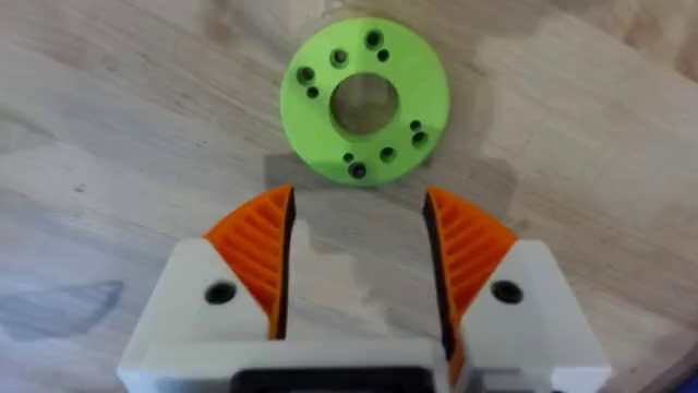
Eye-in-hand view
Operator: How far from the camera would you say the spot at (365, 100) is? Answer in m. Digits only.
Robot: 0.229
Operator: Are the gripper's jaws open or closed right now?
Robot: They are open.
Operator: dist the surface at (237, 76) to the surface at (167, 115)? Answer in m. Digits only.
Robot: 0.048
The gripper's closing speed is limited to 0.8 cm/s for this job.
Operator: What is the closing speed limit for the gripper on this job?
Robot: The gripper's closing speed is limited to 0.8 cm/s.
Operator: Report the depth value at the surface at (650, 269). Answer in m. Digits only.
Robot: 0.278
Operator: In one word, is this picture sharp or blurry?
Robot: Blurry
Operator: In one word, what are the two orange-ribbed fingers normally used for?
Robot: Gripping
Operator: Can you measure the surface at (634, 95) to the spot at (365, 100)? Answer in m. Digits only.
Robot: 0.155
